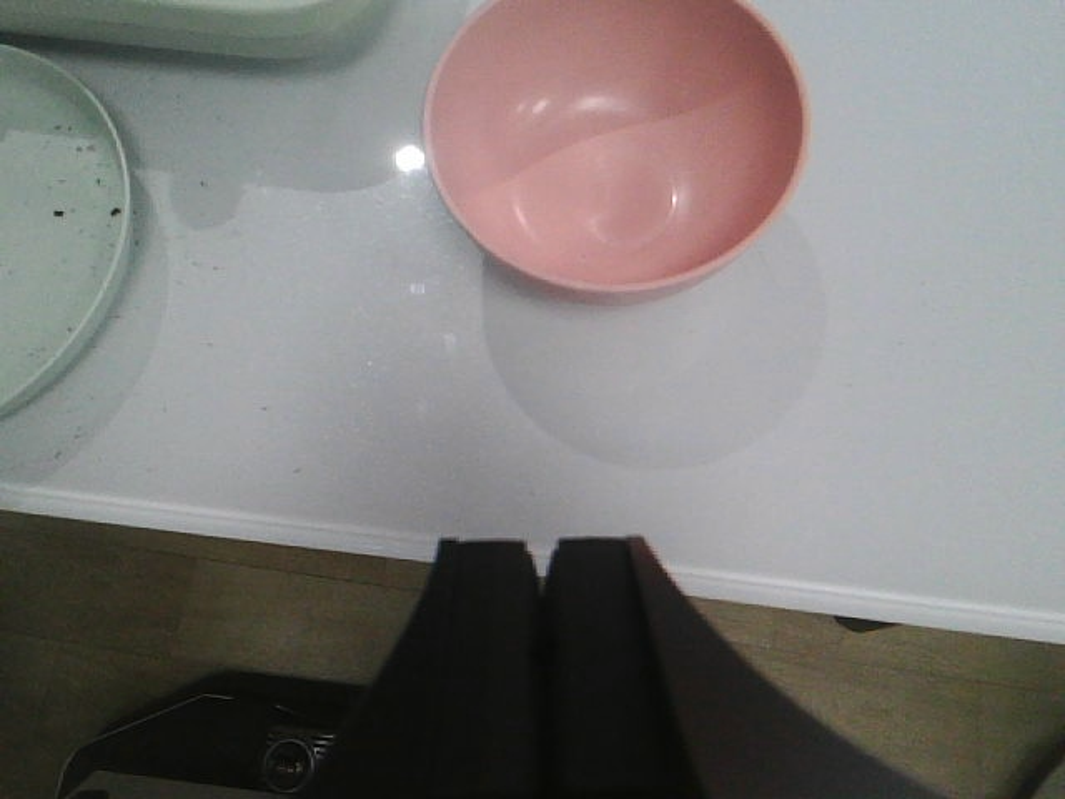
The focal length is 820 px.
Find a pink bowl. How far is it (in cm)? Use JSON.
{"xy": [616, 142], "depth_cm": 33.7}
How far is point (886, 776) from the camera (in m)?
0.065
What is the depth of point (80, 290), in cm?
34.1
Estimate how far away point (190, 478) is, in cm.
32.1
